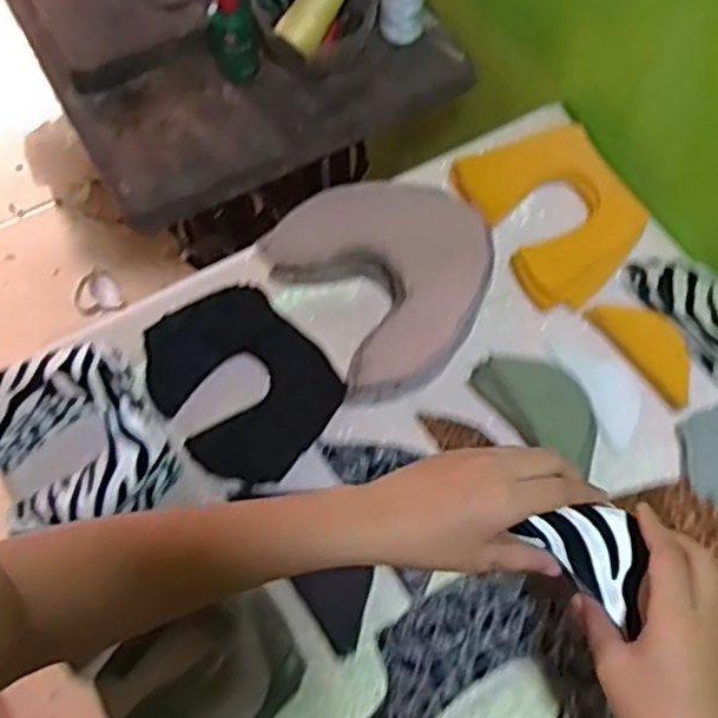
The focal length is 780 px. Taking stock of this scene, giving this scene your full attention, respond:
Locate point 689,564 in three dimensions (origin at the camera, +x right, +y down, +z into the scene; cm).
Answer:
(17.8, 11.1, 41.5)

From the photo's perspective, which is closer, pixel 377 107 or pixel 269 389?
pixel 269 389

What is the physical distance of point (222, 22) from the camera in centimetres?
74.8

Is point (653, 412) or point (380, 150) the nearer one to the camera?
point (653, 412)

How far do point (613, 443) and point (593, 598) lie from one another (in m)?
0.221

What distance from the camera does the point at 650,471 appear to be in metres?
0.618

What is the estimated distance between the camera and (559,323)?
2.232 feet

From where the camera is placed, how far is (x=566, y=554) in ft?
1.468

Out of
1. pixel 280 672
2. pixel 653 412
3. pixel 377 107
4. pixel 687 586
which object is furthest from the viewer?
pixel 377 107

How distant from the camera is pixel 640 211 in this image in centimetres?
70.2

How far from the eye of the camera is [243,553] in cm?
40.8

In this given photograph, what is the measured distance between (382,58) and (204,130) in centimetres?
20.4

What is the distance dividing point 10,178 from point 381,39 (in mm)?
1109

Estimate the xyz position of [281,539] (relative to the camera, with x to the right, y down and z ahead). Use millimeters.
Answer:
(-41, 95, 410)

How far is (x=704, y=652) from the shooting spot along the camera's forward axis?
1.231 feet

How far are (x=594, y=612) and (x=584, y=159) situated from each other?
0.427 m

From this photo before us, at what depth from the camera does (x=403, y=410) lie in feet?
2.128

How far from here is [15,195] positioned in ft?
5.303

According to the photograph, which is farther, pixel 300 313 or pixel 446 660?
pixel 300 313

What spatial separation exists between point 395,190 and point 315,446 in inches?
9.02

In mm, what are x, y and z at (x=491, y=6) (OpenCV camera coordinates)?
(143, -383, 849)

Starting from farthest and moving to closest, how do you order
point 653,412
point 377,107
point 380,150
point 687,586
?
point 380,150 → point 377,107 → point 653,412 → point 687,586

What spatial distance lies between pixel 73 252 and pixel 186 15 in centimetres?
93.3
